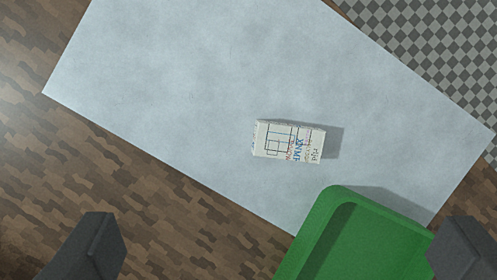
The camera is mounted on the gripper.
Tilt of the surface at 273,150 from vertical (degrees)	90°
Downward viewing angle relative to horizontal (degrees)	77°
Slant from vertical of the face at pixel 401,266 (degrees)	89°
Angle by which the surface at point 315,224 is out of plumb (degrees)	0°
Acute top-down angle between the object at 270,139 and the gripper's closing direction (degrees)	8°
